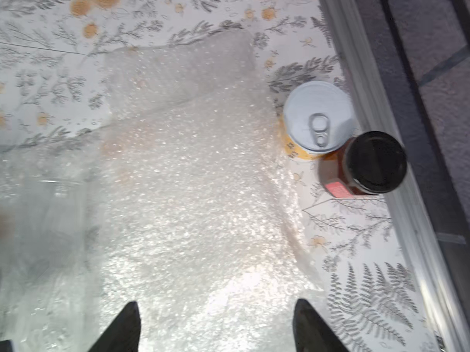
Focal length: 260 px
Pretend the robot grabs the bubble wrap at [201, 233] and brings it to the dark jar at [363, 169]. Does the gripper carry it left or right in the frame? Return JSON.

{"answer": "right"}

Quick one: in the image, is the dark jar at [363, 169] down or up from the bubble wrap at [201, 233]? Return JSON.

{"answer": "up"}

